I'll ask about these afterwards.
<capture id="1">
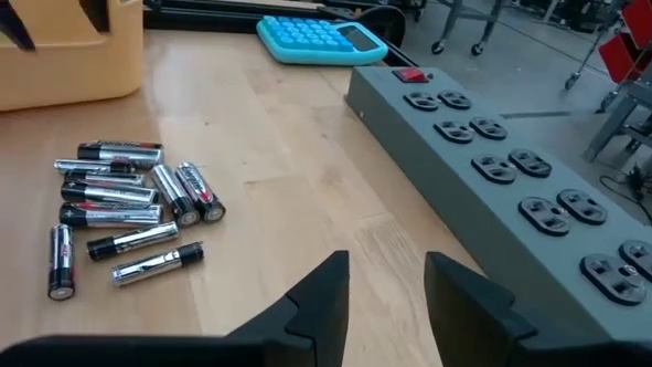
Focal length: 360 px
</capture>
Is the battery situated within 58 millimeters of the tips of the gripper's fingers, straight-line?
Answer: no
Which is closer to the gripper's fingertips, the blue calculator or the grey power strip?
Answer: the grey power strip
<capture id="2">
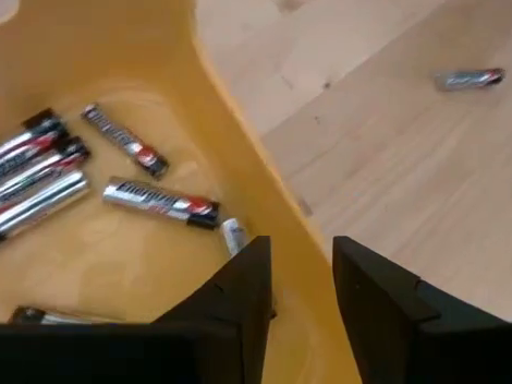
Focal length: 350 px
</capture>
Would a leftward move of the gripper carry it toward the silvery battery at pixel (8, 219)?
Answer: yes
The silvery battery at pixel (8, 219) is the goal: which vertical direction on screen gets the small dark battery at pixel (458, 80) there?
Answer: down
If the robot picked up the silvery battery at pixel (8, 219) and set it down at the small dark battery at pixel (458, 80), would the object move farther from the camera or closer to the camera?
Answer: farther
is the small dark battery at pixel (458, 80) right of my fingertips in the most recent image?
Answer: yes
